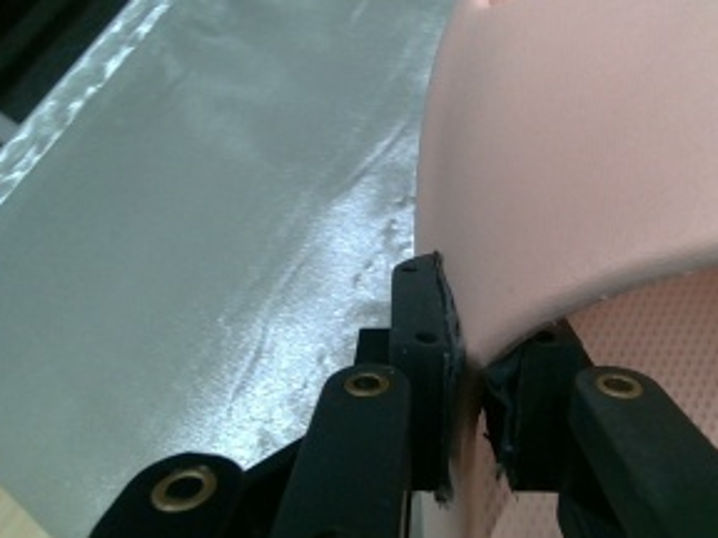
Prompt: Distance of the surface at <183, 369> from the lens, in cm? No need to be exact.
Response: 22

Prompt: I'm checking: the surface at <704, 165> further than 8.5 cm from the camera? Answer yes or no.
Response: no

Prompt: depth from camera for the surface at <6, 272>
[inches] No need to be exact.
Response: 10

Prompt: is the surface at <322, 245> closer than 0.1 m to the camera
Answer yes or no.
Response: no

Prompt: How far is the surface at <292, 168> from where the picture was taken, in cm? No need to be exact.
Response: 25

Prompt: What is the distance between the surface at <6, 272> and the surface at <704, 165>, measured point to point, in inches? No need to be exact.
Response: 11

